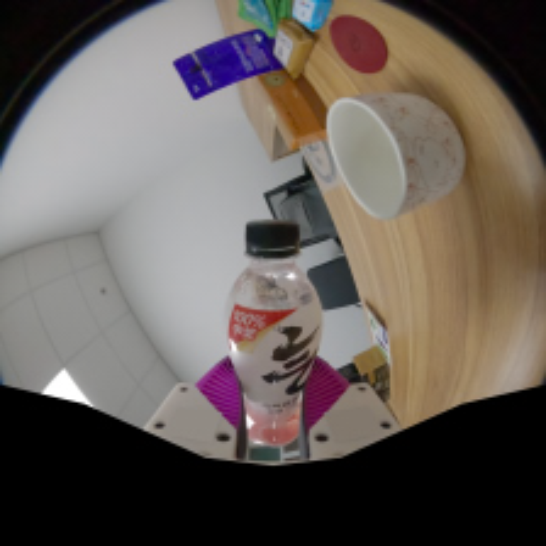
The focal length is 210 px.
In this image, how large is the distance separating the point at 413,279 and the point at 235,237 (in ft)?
4.95

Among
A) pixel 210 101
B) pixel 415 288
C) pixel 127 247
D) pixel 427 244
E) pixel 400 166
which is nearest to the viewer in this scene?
pixel 400 166

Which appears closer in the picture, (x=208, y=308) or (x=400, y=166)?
(x=400, y=166)

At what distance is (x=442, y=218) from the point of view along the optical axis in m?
0.15

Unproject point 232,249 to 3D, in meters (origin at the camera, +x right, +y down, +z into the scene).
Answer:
(-0.325, -0.180, 1.681)

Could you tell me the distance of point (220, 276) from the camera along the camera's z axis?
68.58 inches

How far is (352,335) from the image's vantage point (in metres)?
1.87

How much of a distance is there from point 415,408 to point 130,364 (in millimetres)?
2111

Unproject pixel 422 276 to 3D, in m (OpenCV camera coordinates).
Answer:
(0.201, 0.006, 0.235)

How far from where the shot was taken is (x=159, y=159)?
1.24m

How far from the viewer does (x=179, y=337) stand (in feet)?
6.27

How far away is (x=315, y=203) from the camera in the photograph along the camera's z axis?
1.07 metres

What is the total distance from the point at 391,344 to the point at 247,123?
1685 mm

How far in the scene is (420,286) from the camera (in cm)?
24.9

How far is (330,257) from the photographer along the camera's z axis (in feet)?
5.53

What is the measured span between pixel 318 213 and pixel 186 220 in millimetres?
1099

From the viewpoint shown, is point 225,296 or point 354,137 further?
point 225,296

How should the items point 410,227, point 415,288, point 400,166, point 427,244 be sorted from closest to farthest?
point 400,166 → point 427,244 → point 410,227 → point 415,288

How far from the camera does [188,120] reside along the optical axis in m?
0.96

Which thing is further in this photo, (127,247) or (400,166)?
(127,247)

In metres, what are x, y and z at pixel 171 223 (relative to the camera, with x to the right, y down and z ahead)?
(-0.858, -0.416, 1.626)

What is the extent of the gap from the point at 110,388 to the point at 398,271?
6.606 feet

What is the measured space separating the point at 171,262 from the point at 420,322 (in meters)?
1.83
